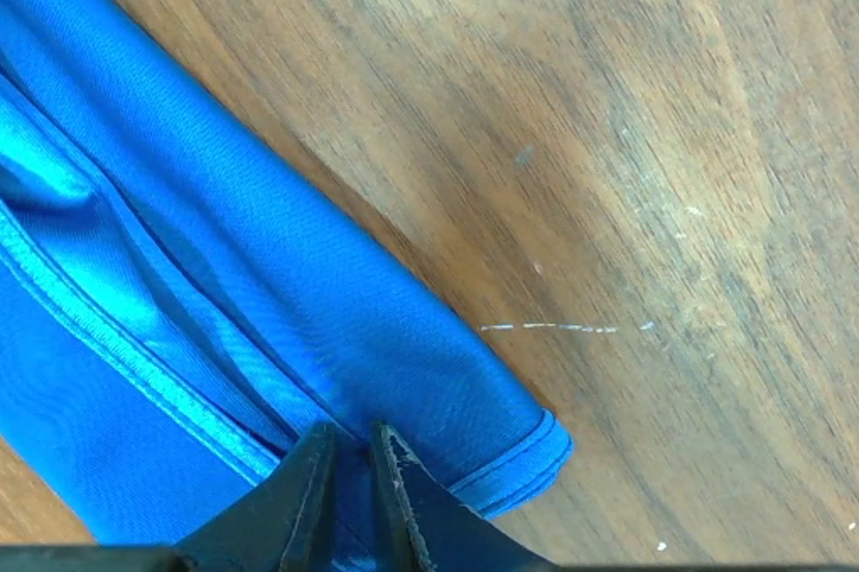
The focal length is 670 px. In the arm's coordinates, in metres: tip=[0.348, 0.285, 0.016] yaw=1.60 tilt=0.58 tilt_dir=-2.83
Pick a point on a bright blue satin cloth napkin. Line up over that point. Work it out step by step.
Bright blue satin cloth napkin: at (147, 301)
Going straight down, the gripper lands at: (351, 438)
Gap right in the picture ≈ -0.043 m
Gap up in the picture ≈ 0.031 m
Picture right, in the arm's axes = (cos(yaw), sin(yaw)) = (cos(1.60), sin(1.60)) = (-0.029, 1.000)
Picture up, in the arm's axes = (-sin(yaw), cos(yaw)) = (-1.000, -0.029)
Move = gap right × picture right + gap up × picture up = -0.043 × (-0.029, 1.000) + 0.031 × (-1.000, -0.029) = (-0.030, -0.044) m
Goal = tip + move = (0.348, 0.285) + (-0.030, -0.044) = (0.318, 0.241) m
Distance to move = √((-0.030)² + (-0.044)²) = 0.053 m
Lined up to begin with (within 0.02 m)? 0.053 ≥ 0.02, so no
